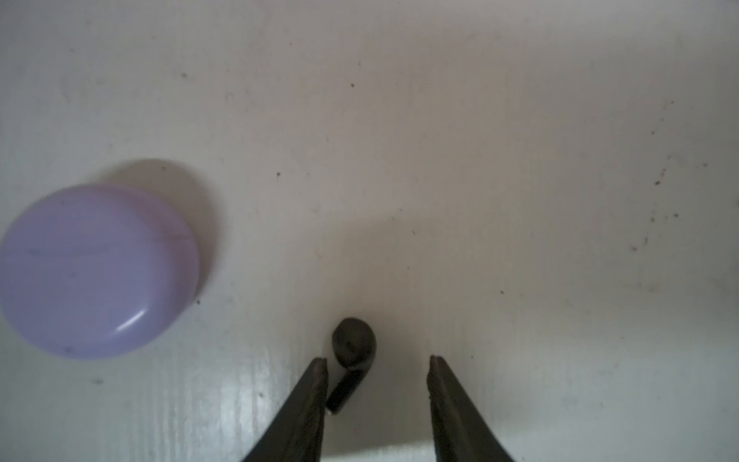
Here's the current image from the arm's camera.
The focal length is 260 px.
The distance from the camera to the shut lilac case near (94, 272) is 0.076 m.
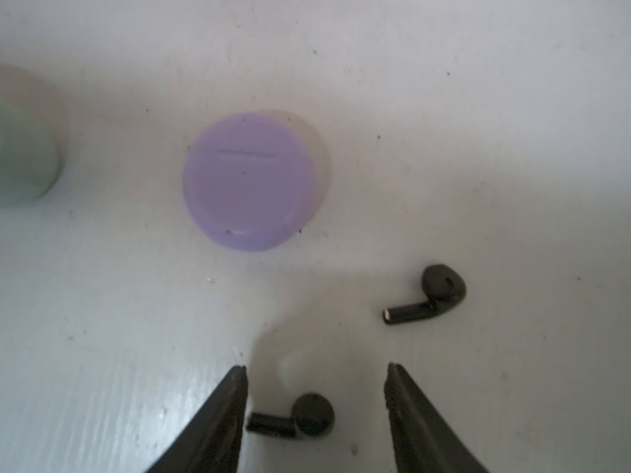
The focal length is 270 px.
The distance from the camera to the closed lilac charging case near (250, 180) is 0.093 m.
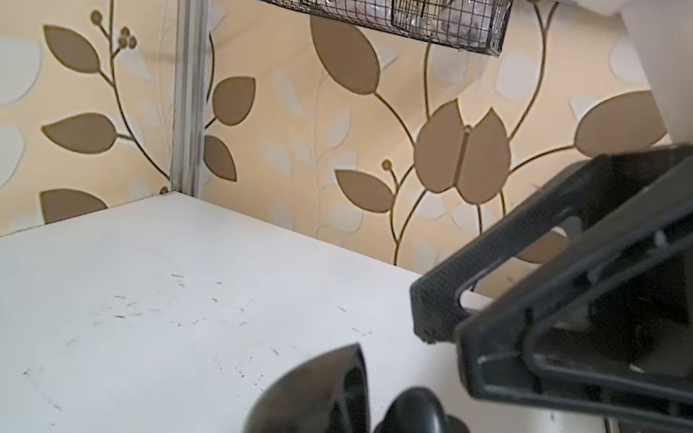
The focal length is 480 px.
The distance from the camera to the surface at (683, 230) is 0.090 m.
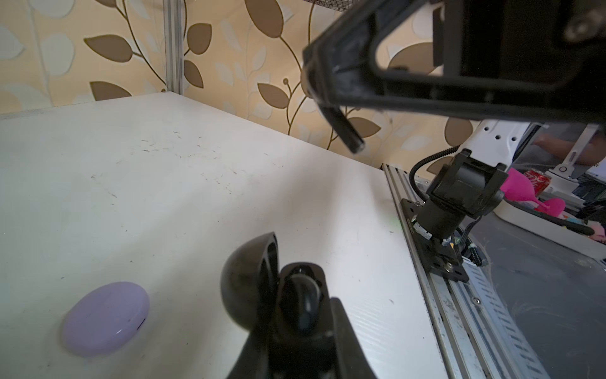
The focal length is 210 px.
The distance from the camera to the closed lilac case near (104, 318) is 0.157 m.
